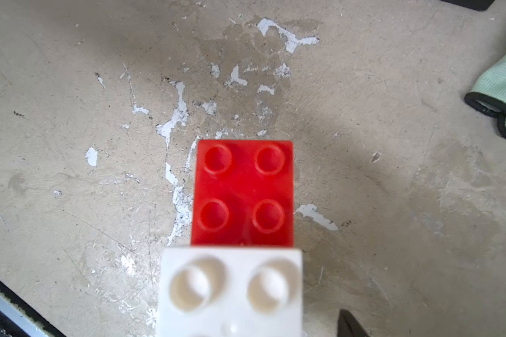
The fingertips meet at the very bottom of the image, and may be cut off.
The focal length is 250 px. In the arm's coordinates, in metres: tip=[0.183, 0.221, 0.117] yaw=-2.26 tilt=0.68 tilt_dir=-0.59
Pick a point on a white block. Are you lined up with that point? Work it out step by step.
White block: at (229, 316)
Where the gripper would land if it went straight down: (267, 326)
Gap right in the picture ≈ -0.006 m
Gap up in the picture ≈ 0.013 m
Picture right, in the arm's axes = (cos(yaw), sin(yaw)) = (cos(-2.26), sin(-2.26)) = (-0.636, -0.772)
Picture up, in the arm's axes = (-sin(yaw), cos(yaw)) = (0.772, -0.636)
Move = gap right × picture right + gap up × picture up = -0.006 × (-0.636, -0.772) + 0.013 × (0.772, -0.636) = (0.014, -0.004) m
Goal = tip + move = (0.183, 0.221) + (0.014, -0.004) = (0.197, 0.217) m
Length of the move = √(0.014² + (-0.004)²) = 0.015 m
Lined up (within 0.02 m)? 0.015 < 0.02, so yes
